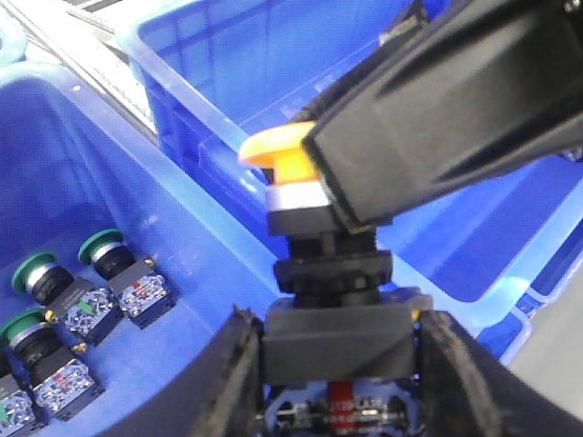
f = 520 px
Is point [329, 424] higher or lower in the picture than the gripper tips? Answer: lower
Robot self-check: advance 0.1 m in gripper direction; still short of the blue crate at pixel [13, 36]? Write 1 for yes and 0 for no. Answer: 1
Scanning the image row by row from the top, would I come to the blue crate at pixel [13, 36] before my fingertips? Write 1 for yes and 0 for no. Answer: 1
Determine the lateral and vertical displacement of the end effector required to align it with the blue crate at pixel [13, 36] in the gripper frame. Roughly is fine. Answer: 21 cm to the left, 7 cm up
